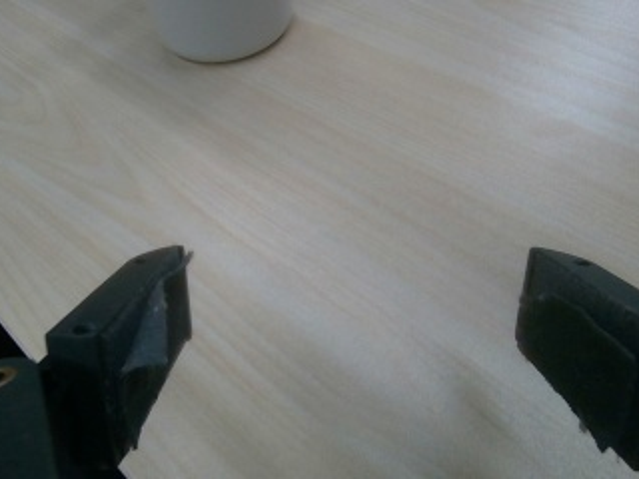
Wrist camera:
In the depth comparison of the point at [556, 234] and the point at [88, 168], the closer one is the point at [556, 234].
How much farther the point at [148, 52] is than the point at [116, 436] from the camera: 6.0 inches.
The point at [386, 106] sits 7.3 inches from the camera.
The actual distance between the point at [386, 106] and the point at [256, 374] is close to 4.8 inches.
distance from the point at [556, 234] to the point at [148, 52] is roughly 8.1 inches
As the crow flies, the point at [112, 210] to the point at [88, 168] is 1.1 inches.
The estimated depth of the point at [112, 210] from the camera is 6.5 inches.
